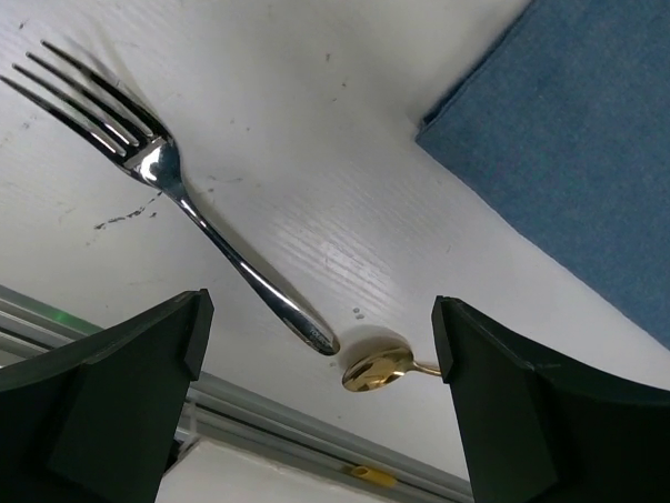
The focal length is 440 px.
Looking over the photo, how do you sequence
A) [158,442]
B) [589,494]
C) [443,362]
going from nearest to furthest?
[589,494] < [158,442] < [443,362]

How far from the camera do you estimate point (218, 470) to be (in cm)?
29.0

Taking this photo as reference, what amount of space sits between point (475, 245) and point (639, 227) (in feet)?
0.289

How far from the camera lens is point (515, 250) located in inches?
9.05

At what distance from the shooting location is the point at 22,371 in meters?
0.082

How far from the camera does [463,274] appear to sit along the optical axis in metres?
0.234

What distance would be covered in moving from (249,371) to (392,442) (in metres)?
0.129

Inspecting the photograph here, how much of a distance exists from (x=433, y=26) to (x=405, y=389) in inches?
8.25

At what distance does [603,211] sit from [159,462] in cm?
22.2

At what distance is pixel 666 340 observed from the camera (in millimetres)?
281

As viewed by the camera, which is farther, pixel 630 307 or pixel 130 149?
pixel 630 307

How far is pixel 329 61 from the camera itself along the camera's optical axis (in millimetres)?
167

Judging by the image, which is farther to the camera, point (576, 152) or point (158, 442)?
point (576, 152)

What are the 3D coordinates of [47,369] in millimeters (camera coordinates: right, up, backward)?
(-54, -22, -82)

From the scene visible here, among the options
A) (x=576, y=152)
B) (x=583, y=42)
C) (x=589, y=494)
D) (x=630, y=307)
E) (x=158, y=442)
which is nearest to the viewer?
(x=589, y=494)

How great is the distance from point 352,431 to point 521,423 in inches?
9.24

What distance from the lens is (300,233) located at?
20.7cm

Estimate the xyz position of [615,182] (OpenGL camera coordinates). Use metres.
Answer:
(0.136, 0.033, -0.209)

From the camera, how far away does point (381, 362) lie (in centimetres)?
24.8

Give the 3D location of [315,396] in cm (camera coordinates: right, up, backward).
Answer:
(-1.3, -9.2, -27.3)

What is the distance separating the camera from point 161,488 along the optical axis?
0.290 m

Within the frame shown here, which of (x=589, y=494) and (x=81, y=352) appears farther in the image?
(x=81, y=352)
